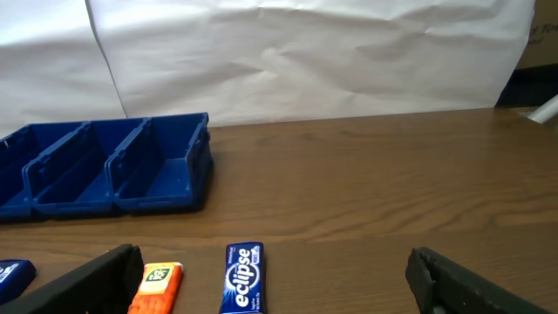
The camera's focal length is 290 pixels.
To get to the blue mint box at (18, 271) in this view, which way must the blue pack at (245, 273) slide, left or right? Left.
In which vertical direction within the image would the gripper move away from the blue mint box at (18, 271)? Up.
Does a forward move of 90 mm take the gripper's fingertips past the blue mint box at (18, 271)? No.
